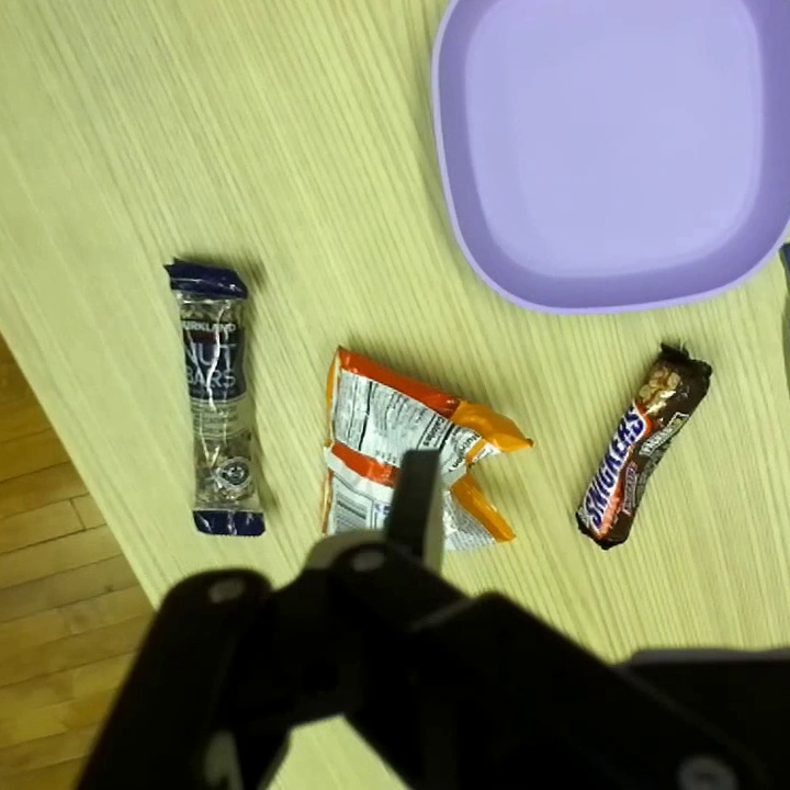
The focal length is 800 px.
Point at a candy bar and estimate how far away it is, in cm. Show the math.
Pixel: (640, 449)
Opposite edges: (591, 539), (690, 357)
Apparent size = sqrt((690 - 591)**2 + (539 - 357)**2) = 207 px
Actual size ~ 12.0 cm
Depth = focal length * actual size / apparent size = 800 * 12.0 / 207 = 46.4 cm
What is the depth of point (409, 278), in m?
0.454
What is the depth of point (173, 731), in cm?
8.5
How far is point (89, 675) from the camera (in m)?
1.416
